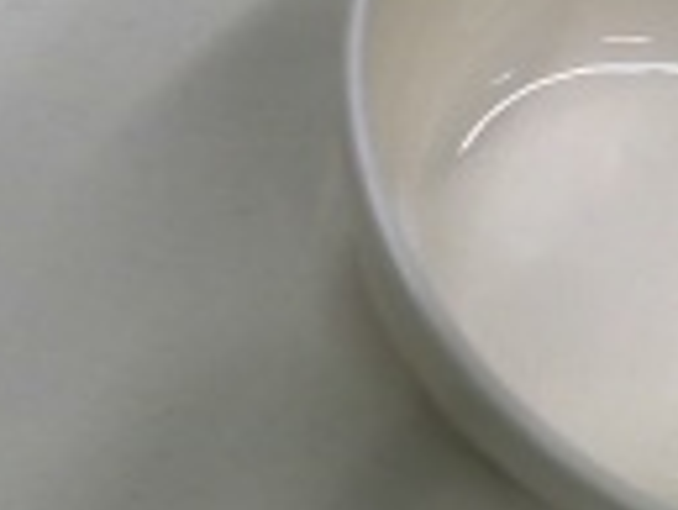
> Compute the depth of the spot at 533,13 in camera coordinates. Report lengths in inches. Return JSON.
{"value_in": 8.6}
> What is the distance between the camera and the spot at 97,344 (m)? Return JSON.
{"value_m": 0.195}
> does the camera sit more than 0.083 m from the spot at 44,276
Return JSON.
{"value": true}
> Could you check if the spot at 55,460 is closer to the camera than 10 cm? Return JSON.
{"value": false}
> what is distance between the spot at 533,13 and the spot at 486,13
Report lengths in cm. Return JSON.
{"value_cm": 1.2}
